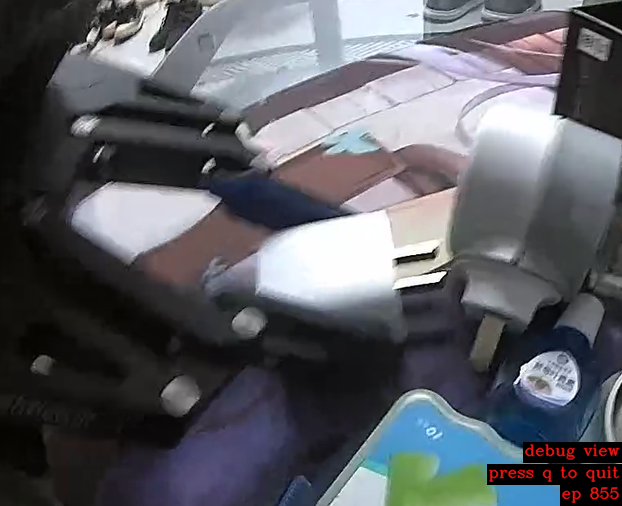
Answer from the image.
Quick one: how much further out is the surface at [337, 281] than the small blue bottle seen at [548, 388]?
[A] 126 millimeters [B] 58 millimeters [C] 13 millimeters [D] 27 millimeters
D
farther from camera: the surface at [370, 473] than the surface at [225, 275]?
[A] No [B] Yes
A
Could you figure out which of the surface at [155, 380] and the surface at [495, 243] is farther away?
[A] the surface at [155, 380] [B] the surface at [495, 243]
B
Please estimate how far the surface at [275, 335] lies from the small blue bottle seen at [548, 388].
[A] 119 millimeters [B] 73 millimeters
B
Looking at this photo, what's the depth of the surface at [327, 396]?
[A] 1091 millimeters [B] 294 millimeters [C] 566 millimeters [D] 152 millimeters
D
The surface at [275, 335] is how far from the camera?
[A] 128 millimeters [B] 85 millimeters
A
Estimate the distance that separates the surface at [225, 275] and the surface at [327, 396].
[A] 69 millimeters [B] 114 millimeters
A
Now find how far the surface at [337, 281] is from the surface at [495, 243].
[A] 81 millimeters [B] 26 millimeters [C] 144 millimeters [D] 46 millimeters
D
